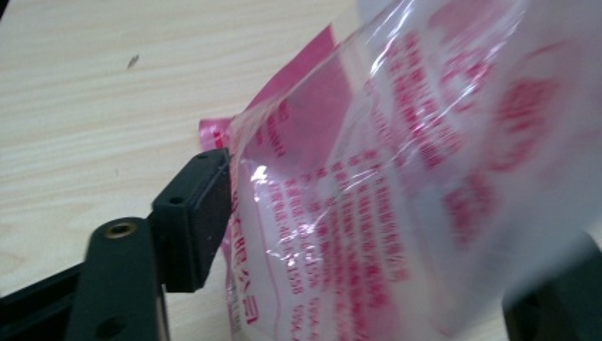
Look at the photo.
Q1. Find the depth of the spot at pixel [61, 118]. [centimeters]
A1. 19.9 centimeters from the camera.

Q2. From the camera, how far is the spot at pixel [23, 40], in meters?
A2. It's roughly 0.247 meters from the lens.

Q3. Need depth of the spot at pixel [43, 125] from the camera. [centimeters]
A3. Around 19.6 centimeters.

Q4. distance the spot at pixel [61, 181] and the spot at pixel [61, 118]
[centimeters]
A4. Estimated: 5.2 centimeters.

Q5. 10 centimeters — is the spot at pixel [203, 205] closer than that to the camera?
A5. yes

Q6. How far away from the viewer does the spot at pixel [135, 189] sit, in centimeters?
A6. It's 16.9 centimeters away.

